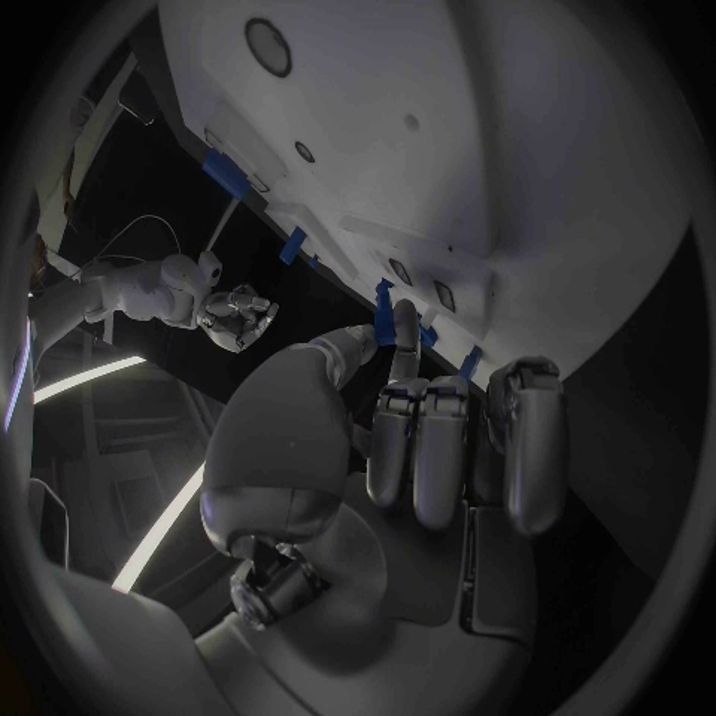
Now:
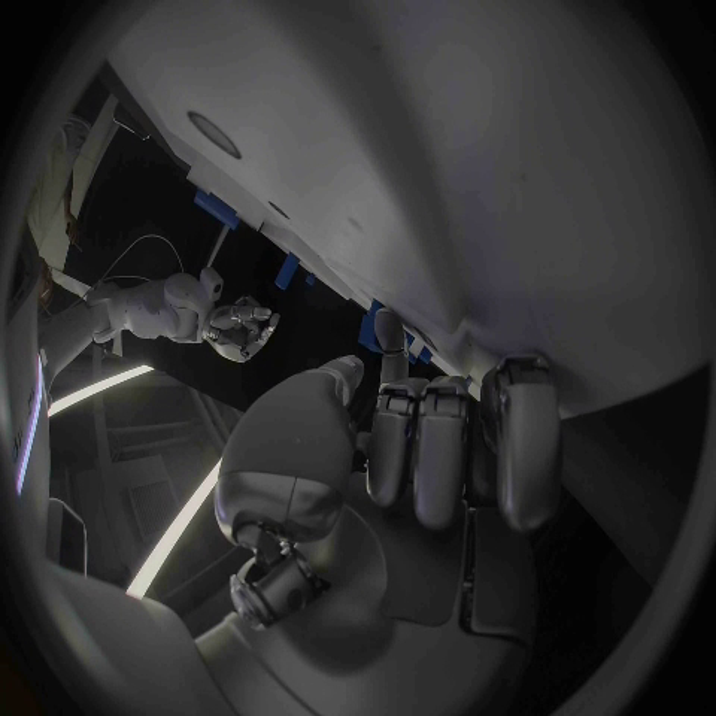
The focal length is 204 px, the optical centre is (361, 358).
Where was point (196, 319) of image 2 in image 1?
[191, 303]
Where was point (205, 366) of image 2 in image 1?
[197, 357]
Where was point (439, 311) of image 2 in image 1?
[481, 224]
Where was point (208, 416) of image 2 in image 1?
[197, 412]
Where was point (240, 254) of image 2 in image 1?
[238, 246]
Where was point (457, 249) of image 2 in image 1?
[501, 159]
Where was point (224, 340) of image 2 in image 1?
[219, 328]
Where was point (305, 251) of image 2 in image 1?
[313, 223]
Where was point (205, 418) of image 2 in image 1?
[194, 414]
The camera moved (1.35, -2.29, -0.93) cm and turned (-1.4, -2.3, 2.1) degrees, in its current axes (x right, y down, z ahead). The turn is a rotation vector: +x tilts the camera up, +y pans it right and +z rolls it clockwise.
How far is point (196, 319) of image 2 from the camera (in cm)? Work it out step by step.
In image 1: (191, 303)
Lens distortion: too large to triangulate
Depth by eye ~ 33.7 cm
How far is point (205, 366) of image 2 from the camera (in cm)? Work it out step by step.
In image 1: (197, 357)
Lens distortion: too large to triangulate
Depth by eye ~ 94.9 cm
